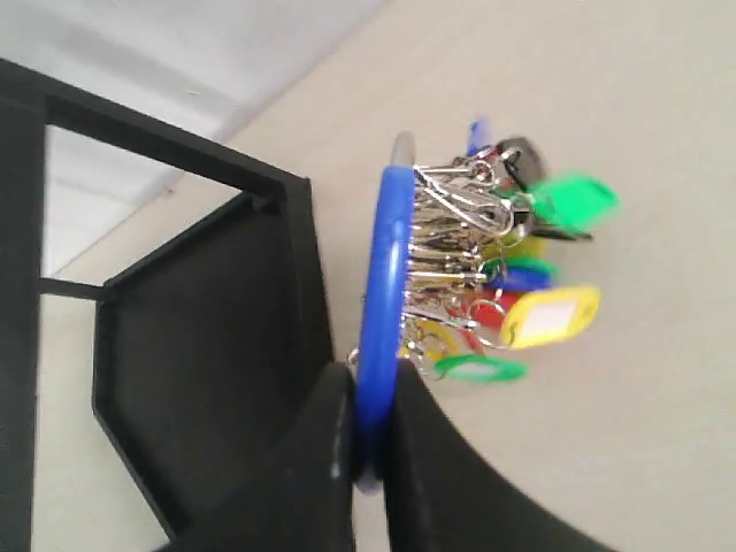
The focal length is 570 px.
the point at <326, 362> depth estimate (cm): 32
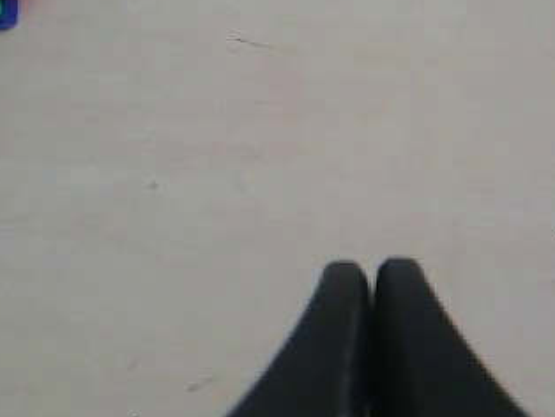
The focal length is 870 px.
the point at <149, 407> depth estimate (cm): 32
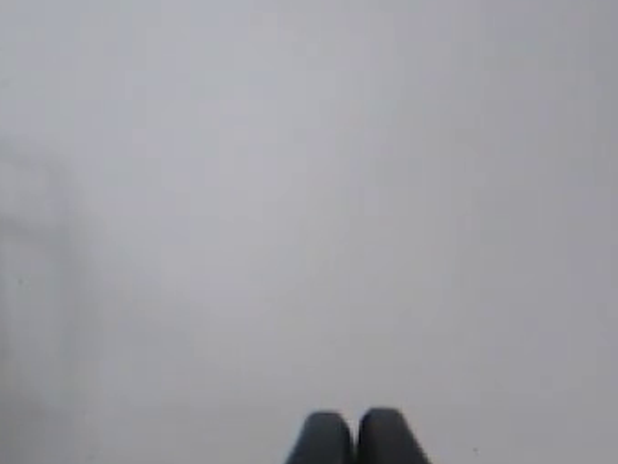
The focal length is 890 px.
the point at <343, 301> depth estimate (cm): 68
